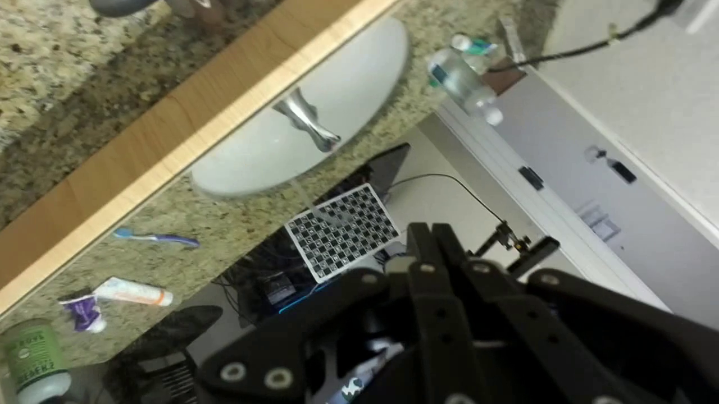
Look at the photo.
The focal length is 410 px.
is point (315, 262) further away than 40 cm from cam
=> Yes.
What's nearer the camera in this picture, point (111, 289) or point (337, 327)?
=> Point (337, 327).
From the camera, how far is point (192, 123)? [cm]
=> 36.5 cm.
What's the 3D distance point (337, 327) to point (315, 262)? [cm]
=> 85.3 cm.
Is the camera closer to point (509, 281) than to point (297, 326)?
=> No.
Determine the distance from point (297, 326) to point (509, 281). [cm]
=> 6.3 cm.
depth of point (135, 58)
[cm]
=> 40.0 cm.
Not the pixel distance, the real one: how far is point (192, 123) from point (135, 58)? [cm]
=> 10.5 cm.
